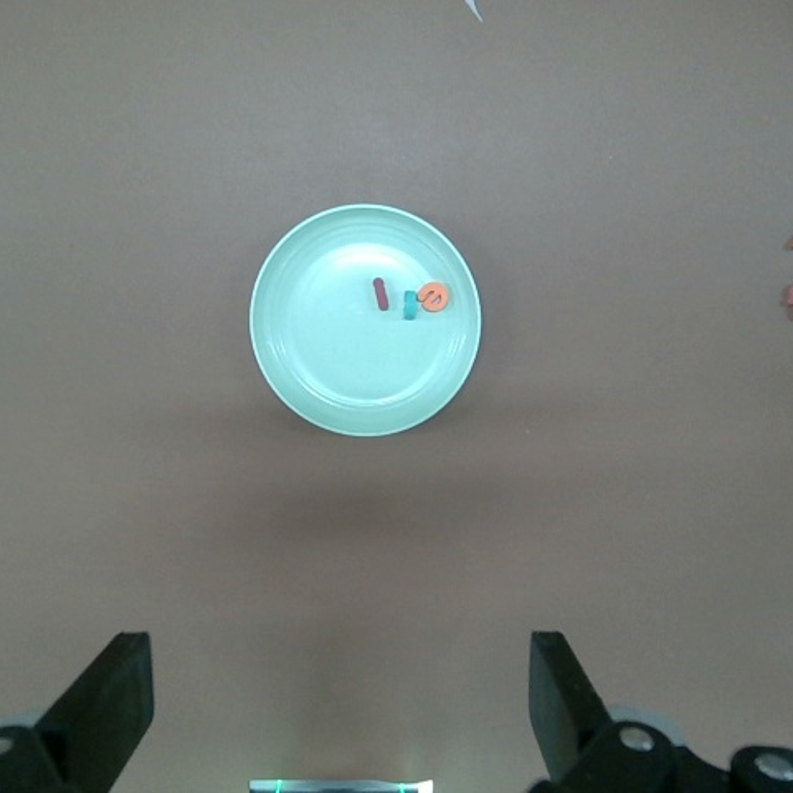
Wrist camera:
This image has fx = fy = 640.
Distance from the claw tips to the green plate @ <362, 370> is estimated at 41.9cm.
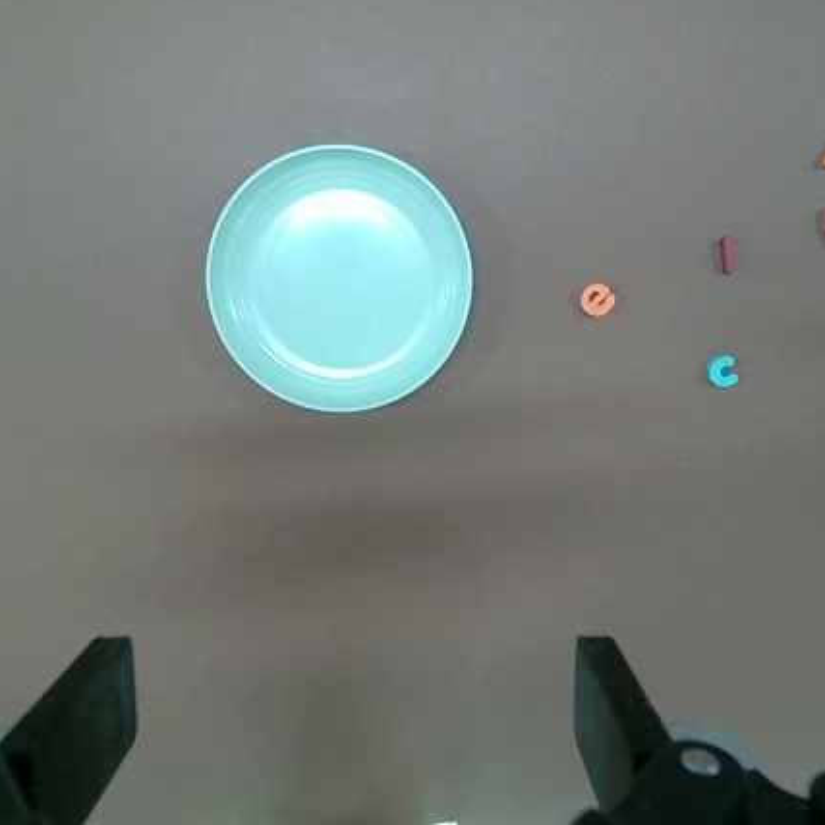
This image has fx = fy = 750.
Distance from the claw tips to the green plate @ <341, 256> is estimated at 43.3cm.
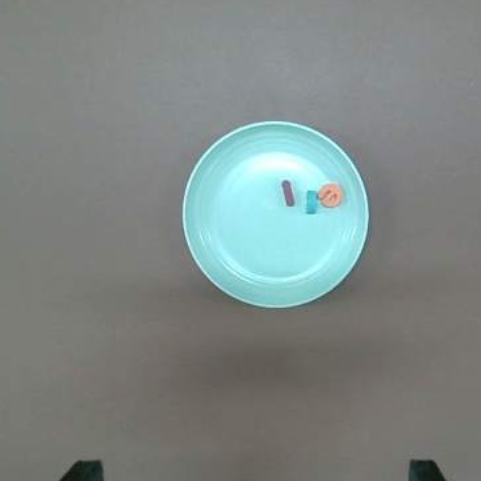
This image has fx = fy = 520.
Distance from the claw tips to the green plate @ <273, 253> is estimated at 41.9cm.
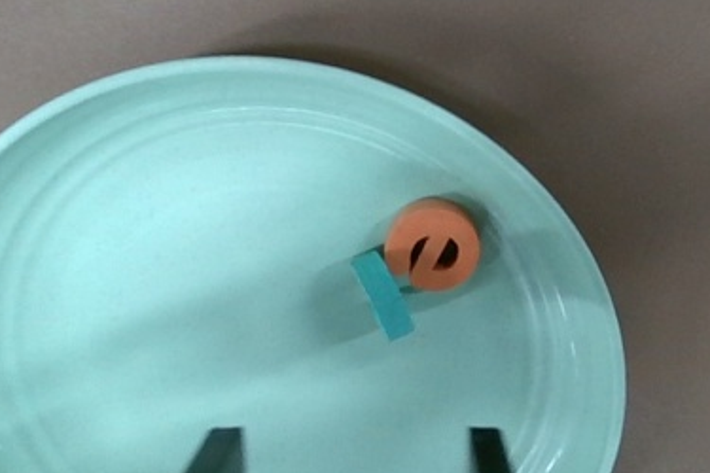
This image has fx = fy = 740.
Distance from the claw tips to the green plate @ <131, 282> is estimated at 8.6cm.
